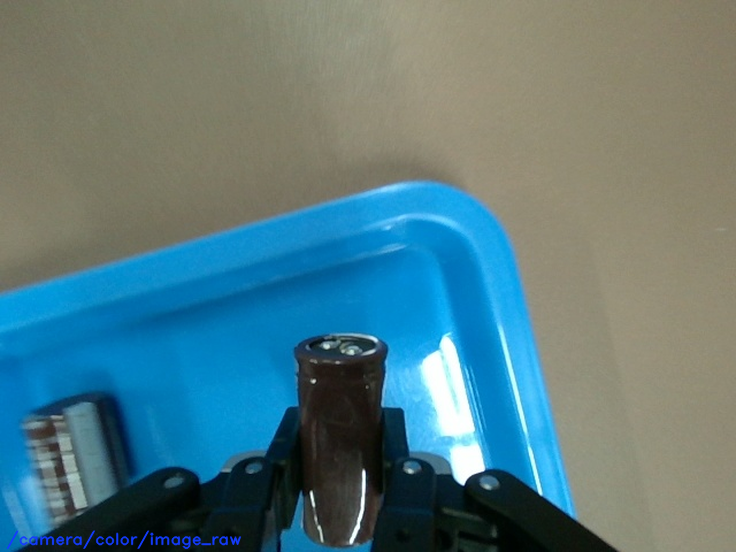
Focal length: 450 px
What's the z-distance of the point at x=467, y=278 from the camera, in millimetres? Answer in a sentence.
The depth is 176 millimetres.

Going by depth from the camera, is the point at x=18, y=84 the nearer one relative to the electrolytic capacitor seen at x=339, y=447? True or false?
false

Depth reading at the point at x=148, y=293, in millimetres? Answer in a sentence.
It's roughly 166 millimetres from the lens.

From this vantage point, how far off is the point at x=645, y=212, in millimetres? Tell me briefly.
Maybe 192 millimetres.

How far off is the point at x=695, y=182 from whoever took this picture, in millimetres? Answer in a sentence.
It's 191 millimetres away.

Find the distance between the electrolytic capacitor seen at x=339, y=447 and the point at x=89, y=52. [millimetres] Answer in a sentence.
It comes to 187 millimetres.

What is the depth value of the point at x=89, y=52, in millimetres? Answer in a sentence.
It's about 183 millimetres away.

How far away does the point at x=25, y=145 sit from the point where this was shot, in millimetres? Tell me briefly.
187 millimetres, roughly.

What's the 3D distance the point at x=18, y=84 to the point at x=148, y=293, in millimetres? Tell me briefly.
Approximately 109 millimetres.

